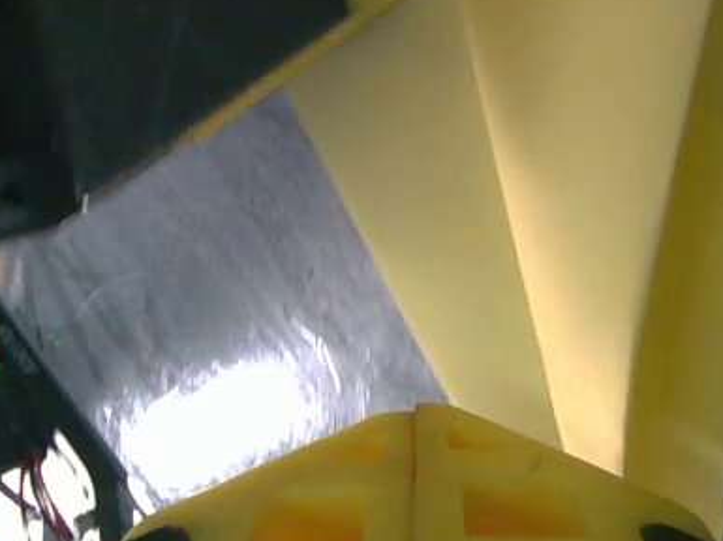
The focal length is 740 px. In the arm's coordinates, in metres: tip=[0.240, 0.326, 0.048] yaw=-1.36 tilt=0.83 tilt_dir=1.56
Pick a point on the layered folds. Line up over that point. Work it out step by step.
Layered folds: pixel (611, 186)
Spot straight below the gripper: (562, 354)
Offset right in the picture ≈ 0.007 m
Offset up in the picture ≈ 0.029 m
Picture right, in the arm's axes = (cos(yaw), sin(yaw)) = (cos(-1.36), sin(-1.36)) = (0.209, -0.978)
Picture up, in the arm's axes = (-sin(yaw), cos(yaw)) = (0.978, 0.209)
Move = offset right * picture right + offset up * picture up = 0.007 * (0.209, -0.978) + 0.029 * (0.978, 0.209) = (0.030, -0.001) m
New position = tip + move = (0.240, 0.326) + (0.030, -0.001) = (0.270, 0.325) m
Distance to move = sqrt(0.030^2 + (-0.001)^2) = 0.030 m
Lined up already (within 0.02 m)? 0.030 >= 0.02, so no
